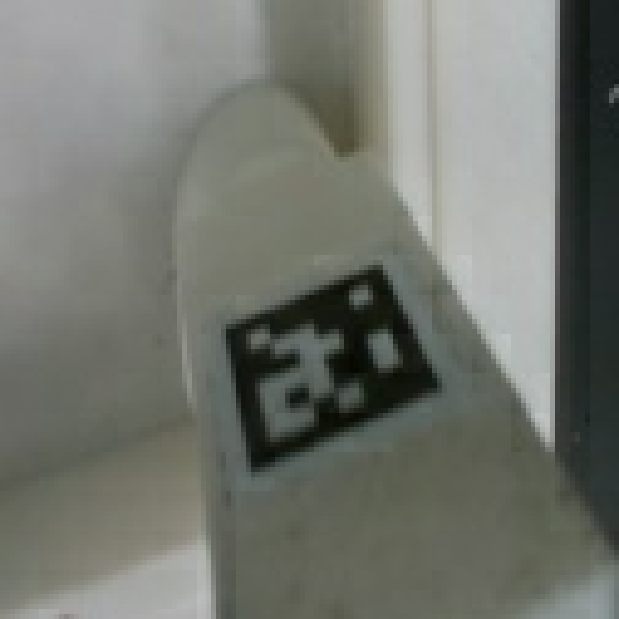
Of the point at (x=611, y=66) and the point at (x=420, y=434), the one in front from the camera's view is the point at (x=420, y=434).
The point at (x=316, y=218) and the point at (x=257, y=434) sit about 0.033 m from each other.
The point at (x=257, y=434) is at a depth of 0.079 m.
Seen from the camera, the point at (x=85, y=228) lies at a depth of 0.137 m.
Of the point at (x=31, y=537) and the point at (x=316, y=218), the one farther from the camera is the point at (x=31, y=537).
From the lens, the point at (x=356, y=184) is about 0.113 m away.
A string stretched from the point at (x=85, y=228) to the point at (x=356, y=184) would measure 0.053 m.
